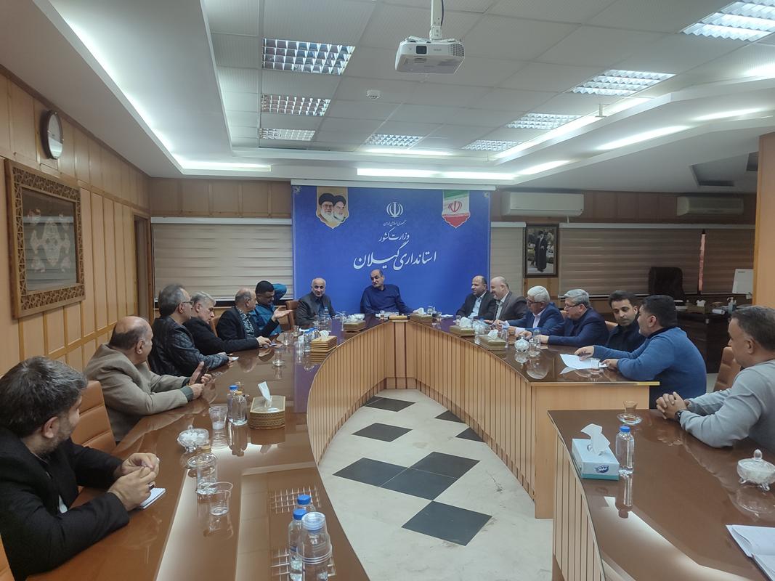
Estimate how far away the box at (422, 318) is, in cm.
664.9
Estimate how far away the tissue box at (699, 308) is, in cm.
773.2
